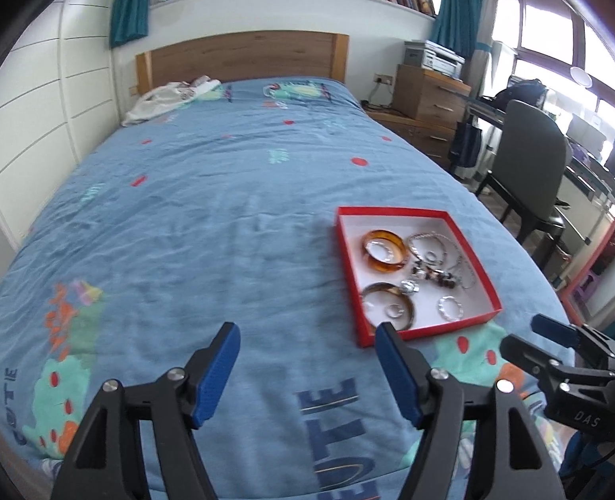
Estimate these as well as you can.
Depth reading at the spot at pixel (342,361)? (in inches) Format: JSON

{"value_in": 9.2}

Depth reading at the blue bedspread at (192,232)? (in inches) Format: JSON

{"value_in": 13.9}

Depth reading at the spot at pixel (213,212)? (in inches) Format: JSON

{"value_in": 15.3}

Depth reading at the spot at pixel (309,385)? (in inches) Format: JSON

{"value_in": 8.5}

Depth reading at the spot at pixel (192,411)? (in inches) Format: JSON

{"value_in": 2.3}

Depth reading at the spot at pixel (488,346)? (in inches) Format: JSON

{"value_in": 9.2}

